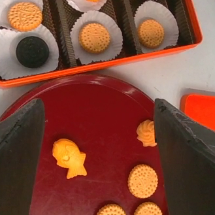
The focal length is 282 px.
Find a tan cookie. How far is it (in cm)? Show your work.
Position in the image: (25, 15)
Edges: (7, 16), (42, 16)
Size in pixels = 42 - 7 = 35 px
Real size ≈ 4.8 cm
Distance = focal length · real size / size in pixels = 282 · 4.8 / 35 = 38.7 cm
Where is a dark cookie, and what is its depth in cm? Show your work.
Position in the image: (33, 51)
Edges: (15, 52), (49, 52)
Size in pixels = 49 - 15 = 34 px
Real size ≈ 4.7 cm
Distance = focal length · real size / size in pixels = 282 · 4.7 / 34 = 39.0 cm
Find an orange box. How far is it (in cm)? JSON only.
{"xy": [97, 63], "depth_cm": 38.5}
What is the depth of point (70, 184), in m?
0.398
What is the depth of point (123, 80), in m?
0.454
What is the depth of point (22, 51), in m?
0.399
